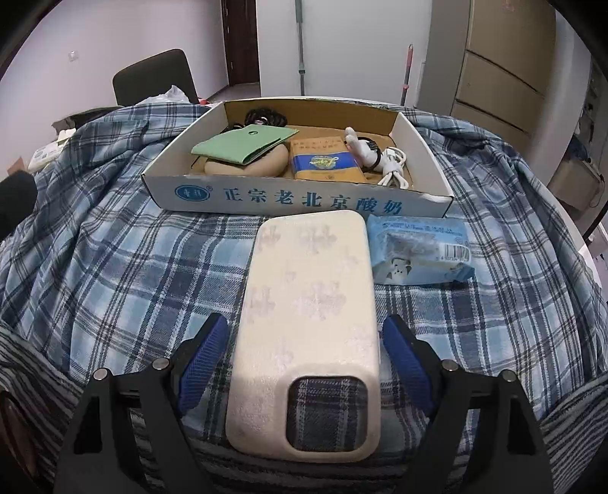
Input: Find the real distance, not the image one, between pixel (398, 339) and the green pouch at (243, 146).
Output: Best guess: 191 mm.
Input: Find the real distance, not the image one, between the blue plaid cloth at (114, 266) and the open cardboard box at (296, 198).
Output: Best guess: 160 mm.
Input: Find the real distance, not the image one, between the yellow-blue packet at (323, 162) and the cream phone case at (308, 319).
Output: Best guess: 134 mm.
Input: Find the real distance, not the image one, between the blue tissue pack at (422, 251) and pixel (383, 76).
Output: Best guess: 1372 mm.
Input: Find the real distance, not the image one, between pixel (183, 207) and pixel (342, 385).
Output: Best guess: 173 mm.
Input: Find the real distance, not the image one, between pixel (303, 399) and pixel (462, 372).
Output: Best guess: 69 mm.
